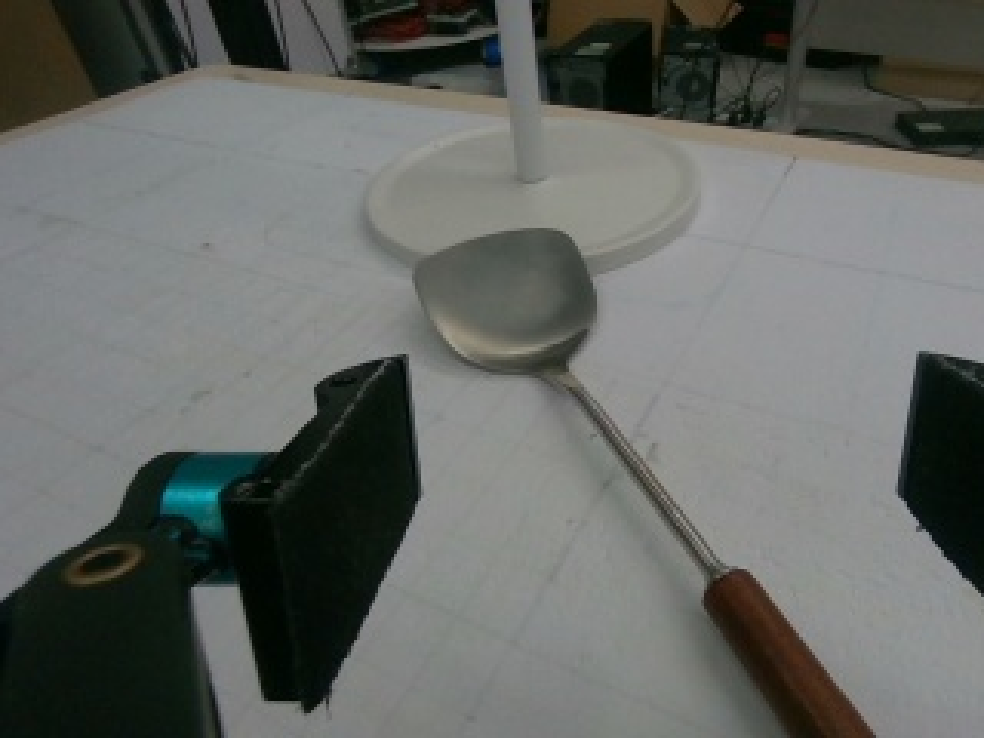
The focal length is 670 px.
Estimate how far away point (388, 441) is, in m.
0.089
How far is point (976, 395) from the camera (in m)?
0.085
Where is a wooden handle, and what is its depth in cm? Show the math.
Location: (810, 702)
Edge pixels: (758, 684), (807, 646)
Apparent size = √((807 − 758)² + (684 − 646)²) = 62 px
Real size ≈ 1.7 cm
Distance = focal length × real size / apparent size = 670 × 1.7 / 62 = 18.4 cm
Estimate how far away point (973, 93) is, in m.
2.212
